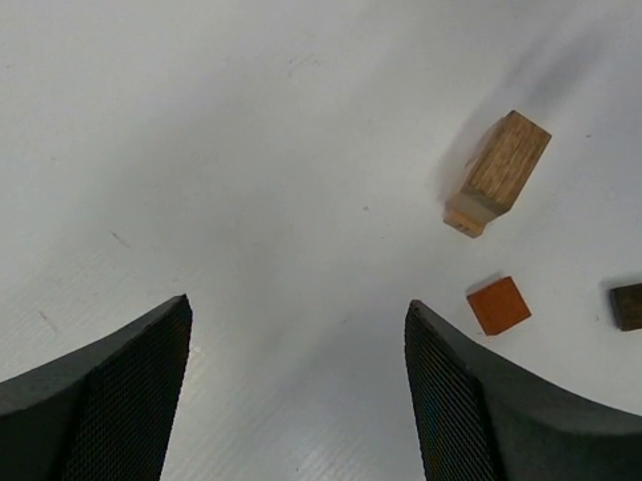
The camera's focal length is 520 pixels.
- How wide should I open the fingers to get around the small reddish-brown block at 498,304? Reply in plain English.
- Close to 3.1 cm.
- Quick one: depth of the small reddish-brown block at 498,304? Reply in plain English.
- I'd estimate 33.9 cm.
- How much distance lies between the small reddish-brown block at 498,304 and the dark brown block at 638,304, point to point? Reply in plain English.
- About 9.8 cm.
